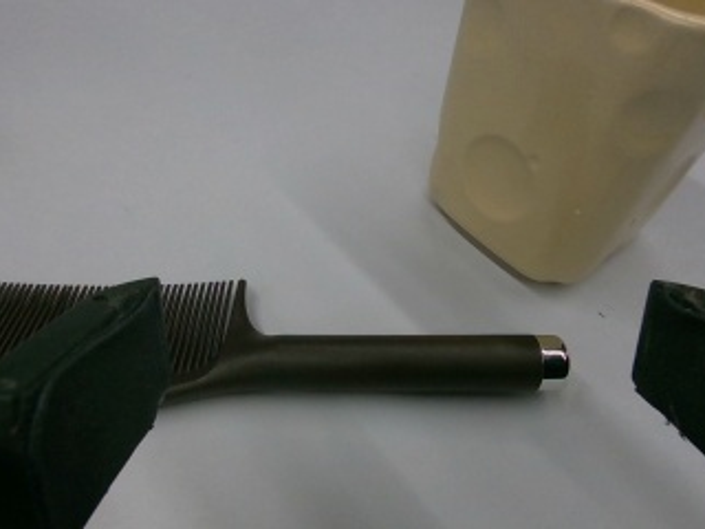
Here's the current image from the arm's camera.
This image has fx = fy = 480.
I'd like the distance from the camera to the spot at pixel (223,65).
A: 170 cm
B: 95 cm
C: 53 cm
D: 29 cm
D
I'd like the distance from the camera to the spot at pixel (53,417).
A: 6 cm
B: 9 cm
A
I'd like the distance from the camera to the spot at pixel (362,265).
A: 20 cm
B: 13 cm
A
